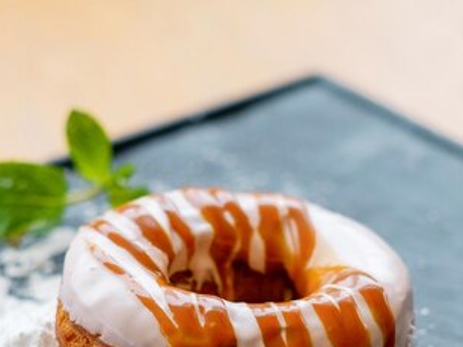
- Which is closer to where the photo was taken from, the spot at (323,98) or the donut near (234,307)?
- The donut near (234,307) is nearer.
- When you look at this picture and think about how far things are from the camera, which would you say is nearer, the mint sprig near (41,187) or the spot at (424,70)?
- Going with the mint sprig near (41,187).
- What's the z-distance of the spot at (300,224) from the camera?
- About 54.2 cm from the camera.
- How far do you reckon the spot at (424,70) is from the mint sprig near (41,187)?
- My estimate is 17.8 cm.
